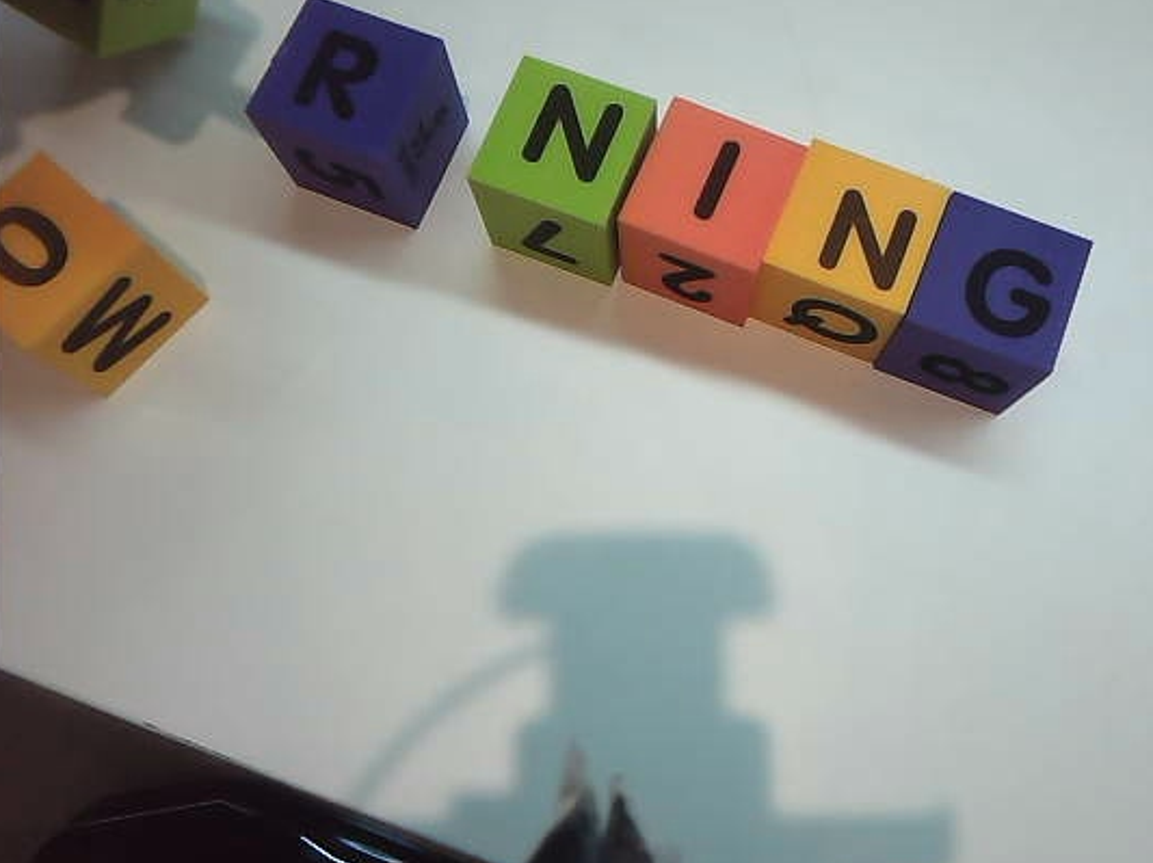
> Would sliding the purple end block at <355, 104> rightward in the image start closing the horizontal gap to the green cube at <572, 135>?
yes
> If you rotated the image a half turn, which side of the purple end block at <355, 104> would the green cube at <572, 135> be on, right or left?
left
